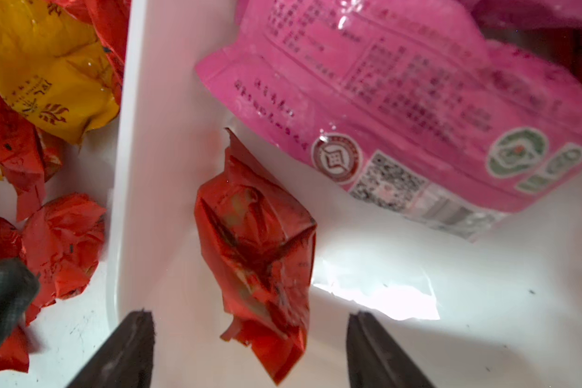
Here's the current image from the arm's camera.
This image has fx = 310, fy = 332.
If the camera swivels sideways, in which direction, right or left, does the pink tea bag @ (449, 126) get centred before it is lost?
right
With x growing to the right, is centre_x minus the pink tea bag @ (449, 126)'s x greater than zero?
no
